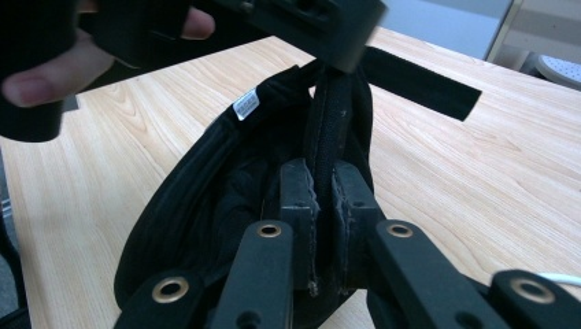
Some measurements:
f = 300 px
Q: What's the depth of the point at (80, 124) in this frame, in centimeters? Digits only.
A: 33.7
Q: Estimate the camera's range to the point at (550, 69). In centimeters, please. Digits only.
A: 141.7
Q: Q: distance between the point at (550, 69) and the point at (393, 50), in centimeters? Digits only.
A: 144.9
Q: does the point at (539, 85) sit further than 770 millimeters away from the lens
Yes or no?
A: No.
